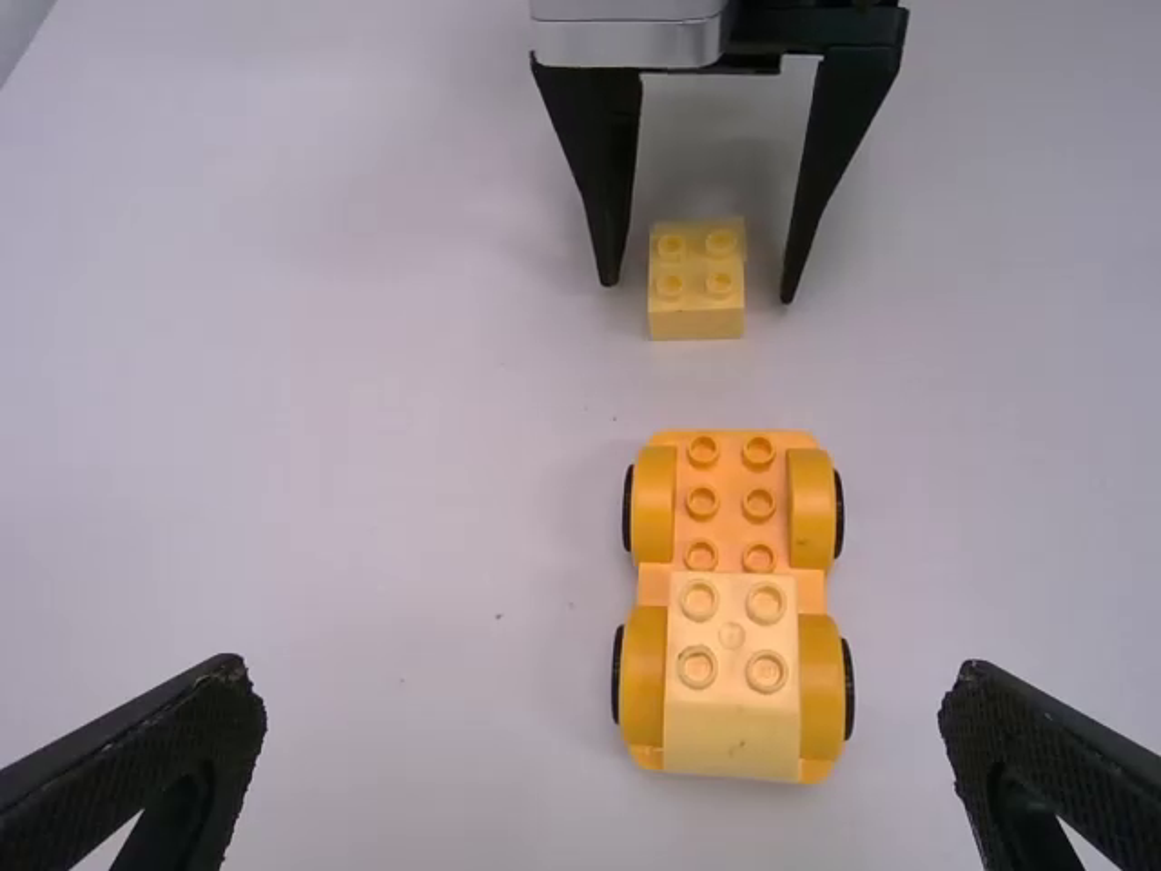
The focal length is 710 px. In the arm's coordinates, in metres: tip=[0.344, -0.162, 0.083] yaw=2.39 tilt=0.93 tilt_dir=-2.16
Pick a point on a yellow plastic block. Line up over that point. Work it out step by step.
Yellow plastic block: at (695, 258)
Where the gripper would land: (671, 736)
Error right in the picture ≈ 0.014 m
Error up in the picture ≈ 0.152 m
Picture right, in the arm's axes = (cos(yaw), sin(yaw)) = (cos(2.39), sin(2.39)) = (-0.731, 0.683)
Picture up, in the arm's axes = (-sin(yaw), cos(yaw)) = (-0.683, -0.731)
Move = error right × picture right + error up × picture up = 0.014 × (-0.731, 0.683) + 0.152 × (-0.683, -0.731) = (-0.114, -0.102) m
New position = tip + move = (0.344, -0.162) + (-0.114, -0.102) = (0.230, -0.264) m
Distance to move = √((-0.114)² + (-0.102)²) = 0.153 m
Lined up already (within 0.02 m)? 0.153 ≥ 0.02, so no
